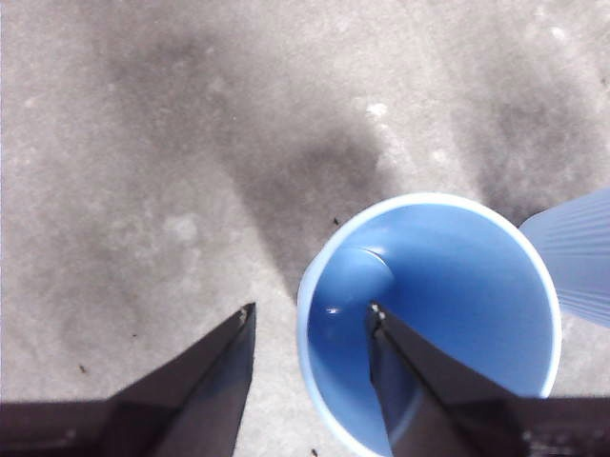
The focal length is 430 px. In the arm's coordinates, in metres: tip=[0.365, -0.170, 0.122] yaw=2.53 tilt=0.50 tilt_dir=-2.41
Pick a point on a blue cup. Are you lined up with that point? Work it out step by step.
Blue cup: pixel (437, 257)
Where the gripper would land: (315, 333)
Offset right in the picture ≈ 0.058 m
Offset up in the picture ≈ 0.025 m
Picture right, in the arm's axes = (cos(yaw), sin(yaw)) = (cos(2.53), sin(2.53)) = (-0.819, 0.574)
Picture up, in the arm's axes = (-sin(yaw), cos(yaw)) = (-0.574, -0.819)
Move = offset right × picture right + offset up × picture up = 0.058 × (-0.819, 0.574) + 0.025 × (-0.574, -0.819) = (-0.062, 0.013) m
Goal = tip + move = (0.365, -0.170) + (-0.062, 0.013) = (0.303, -0.157) m
Length of the move = √((-0.062)² + 0.013²) = 0.063 m
Lined up (within 0.02 m)? 0.063 ≥ 0.02, so no
